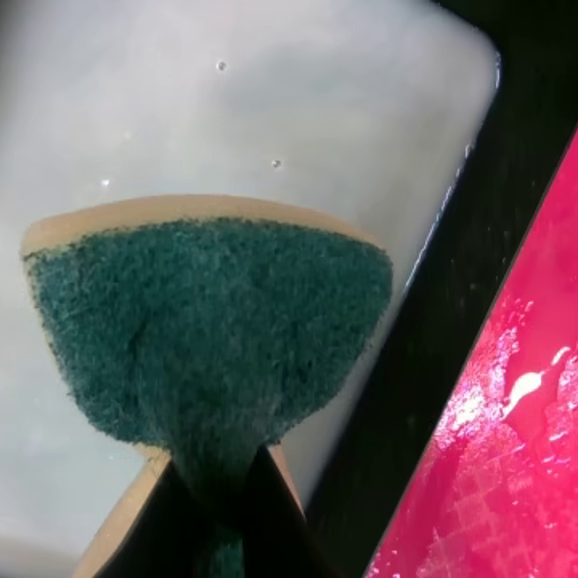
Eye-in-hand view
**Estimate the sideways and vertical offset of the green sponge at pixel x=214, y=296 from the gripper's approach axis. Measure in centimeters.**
0.1 left / 3.3 up

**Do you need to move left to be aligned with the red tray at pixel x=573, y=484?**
Nope.

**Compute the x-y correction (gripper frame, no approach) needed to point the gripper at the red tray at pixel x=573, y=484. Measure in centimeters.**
15.7 right / 10.7 down

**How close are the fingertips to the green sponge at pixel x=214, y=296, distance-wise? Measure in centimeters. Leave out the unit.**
3.4

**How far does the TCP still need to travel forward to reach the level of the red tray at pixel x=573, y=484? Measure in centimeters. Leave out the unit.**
9.9

